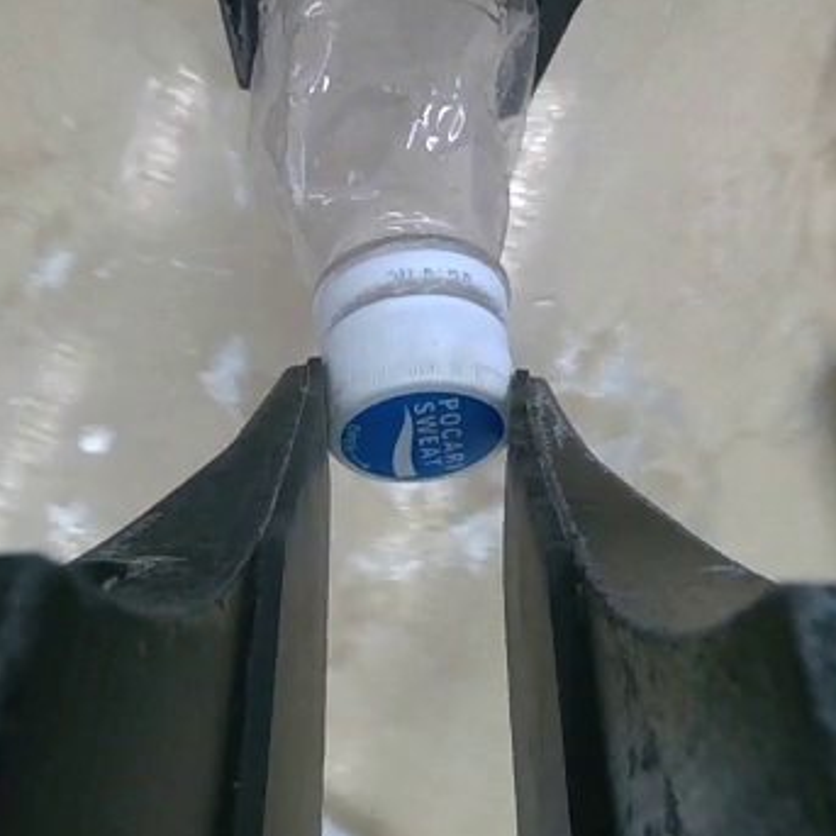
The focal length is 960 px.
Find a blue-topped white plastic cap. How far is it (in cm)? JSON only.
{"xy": [418, 364], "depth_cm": 13.3}
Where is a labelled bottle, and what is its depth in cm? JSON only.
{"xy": [396, 54], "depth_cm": 15.8}
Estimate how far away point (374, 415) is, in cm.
13.5
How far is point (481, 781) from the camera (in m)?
0.31
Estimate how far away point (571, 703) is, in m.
0.07
